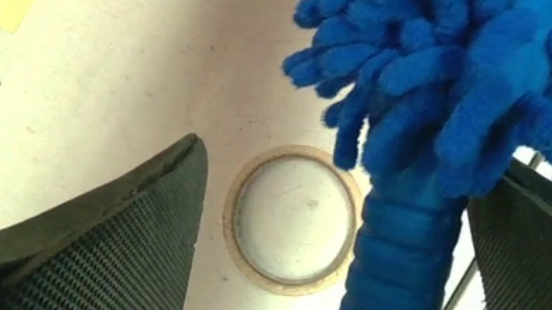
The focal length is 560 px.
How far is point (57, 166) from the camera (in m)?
0.385
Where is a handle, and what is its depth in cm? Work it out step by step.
Location: (405, 240)
Edge pixels: (346, 286), (439, 308)
Size in pixels = sqrt((439 - 346)^2 + (308 - 286)^2) = 96 px
Real size ≈ 2.1 cm
Distance from the camera = focal length * real size / size in pixels = 560 * 2.1 / 96 = 12.2 cm
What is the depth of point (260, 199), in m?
0.362
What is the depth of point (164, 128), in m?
0.381
